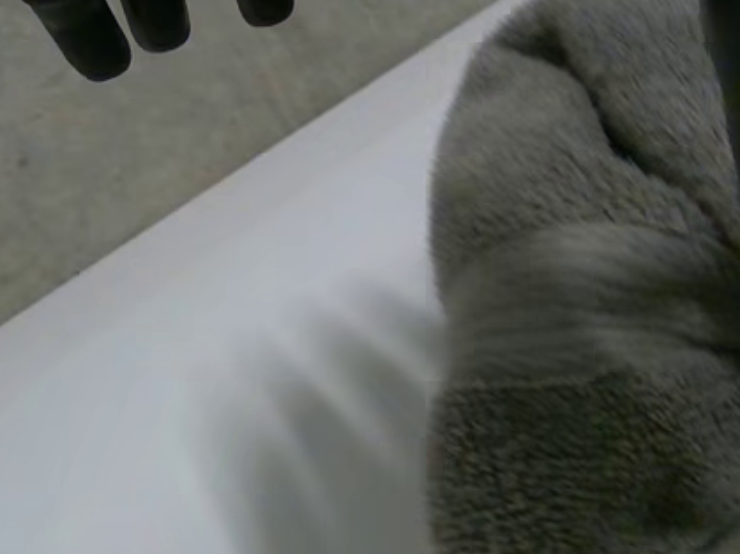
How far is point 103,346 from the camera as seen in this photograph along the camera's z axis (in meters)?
0.41

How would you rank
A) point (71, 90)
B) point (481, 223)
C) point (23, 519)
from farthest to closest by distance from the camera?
point (71, 90) → point (23, 519) → point (481, 223)

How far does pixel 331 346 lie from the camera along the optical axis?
280 millimetres

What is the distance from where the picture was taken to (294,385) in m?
0.27

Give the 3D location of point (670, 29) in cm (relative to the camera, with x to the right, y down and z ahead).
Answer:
(9.0, -7.4, 20.3)

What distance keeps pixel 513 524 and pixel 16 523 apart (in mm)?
238

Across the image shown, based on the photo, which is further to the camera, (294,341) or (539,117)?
(294,341)

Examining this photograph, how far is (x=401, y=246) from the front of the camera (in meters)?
0.32

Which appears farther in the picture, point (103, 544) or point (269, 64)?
point (269, 64)

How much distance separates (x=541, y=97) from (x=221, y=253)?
0.903ft

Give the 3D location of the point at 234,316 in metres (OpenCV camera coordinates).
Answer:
(-0.068, 0.020, 0.350)

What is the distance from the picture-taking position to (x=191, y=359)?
0.33 meters

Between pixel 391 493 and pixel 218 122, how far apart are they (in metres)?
0.47

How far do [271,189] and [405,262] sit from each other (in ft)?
0.74

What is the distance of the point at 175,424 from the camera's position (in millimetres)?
290

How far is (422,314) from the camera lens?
0.877ft

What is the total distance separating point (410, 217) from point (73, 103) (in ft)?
1.14

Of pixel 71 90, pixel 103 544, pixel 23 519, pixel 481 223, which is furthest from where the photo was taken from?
pixel 71 90

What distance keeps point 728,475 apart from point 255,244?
32.6 centimetres

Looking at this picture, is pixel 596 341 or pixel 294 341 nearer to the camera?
pixel 596 341

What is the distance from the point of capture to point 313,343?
0.29 m

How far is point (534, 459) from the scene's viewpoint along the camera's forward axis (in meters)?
0.14

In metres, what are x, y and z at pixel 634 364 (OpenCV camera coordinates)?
(0.055, 0.018, 0.144)
